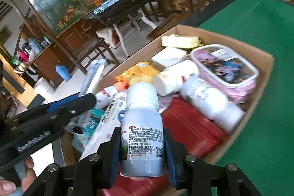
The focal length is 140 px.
How wide does the white-capped bottle seen at (142, 126) measure? (in centimeters) Reply in plain English.
To fit around the white-capped bottle seen at (142, 126), the fingers should spread 3.2 centimeters.

Which is at a greater distance from the camera, the white-capped bottle seen at (142, 126) or the pink pouch seen at (225, 64)? Reply in plain English.
Of the white-capped bottle seen at (142, 126) and the pink pouch seen at (225, 64), the camera is farther from the pink pouch.

